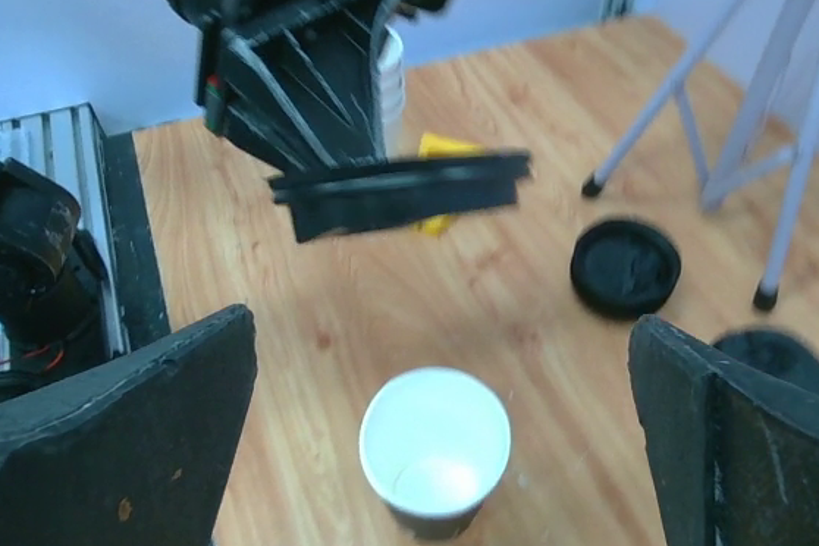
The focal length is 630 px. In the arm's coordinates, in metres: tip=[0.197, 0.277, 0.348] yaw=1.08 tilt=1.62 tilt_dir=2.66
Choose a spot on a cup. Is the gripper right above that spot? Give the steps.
Cup: at (435, 426)
Going straight down, the gripper lands: below the picture
Gap right in the picture ≈ -0.002 m
Gap up in the picture ≈ 0.099 m
Picture right, in the arm's axes = (cos(yaw), sin(yaw)) = (cos(1.08), sin(1.08)) = (0.471, 0.882)
Picture up, in the arm's axes = (-sin(yaw), cos(yaw)) = (-0.882, 0.471)
Move = gap right · picture right + gap up · picture up = -0.002 · (0.471, 0.882) + 0.099 · (-0.882, 0.471) = (-0.088, 0.045) m
Target = tip + move = (0.197, 0.277) + (-0.088, 0.045) = (0.109, 0.322) m
Length of the move = √((-0.088)² + 0.045²) = 0.099 m
Lined up (within 0.02 m)? 0.099 ≥ 0.02, so no
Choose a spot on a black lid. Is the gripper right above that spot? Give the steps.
Black lid: at (625, 257)
Going straight down, the gripper lands: below the picture
Gap right in the picture ≈ 0.158 m
Gap up in the picture ≈ 0.283 m
Picture right, in the arm's axes = (cos(yaw), sin(yaw)) = (cos(1.08), sin(1.08)) = (0.471, 0.882)
Picture up, in the arm's axes = (-sin(yaw), cos(yaw)) = (-0.882, 0.471)
Move = gap right · picture right + gap up · picture up = 0.158 · (0.471, 0.882) + 0.283 · (-0.882, 0.471) = (-0.175, 0.273) m
Target = tip + move = (0.197, 0.277) + (-0.175, 0.273) = (0.022, 0.550) m
Length of the move = √((-0.175)² + 0.273²) = 0.324 m
Lined up (within 0.02 m)? 0.324 ≥ 0.02, so no
